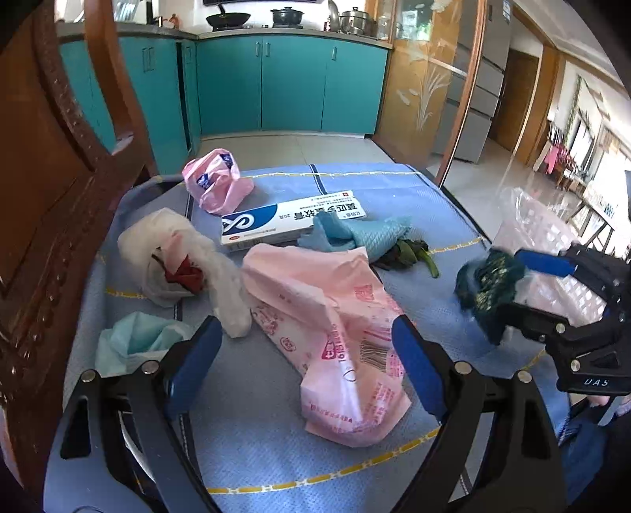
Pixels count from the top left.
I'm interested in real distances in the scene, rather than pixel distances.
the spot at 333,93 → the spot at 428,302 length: 1622 mm
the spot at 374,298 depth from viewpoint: 137 mm
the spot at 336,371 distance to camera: 108 mm
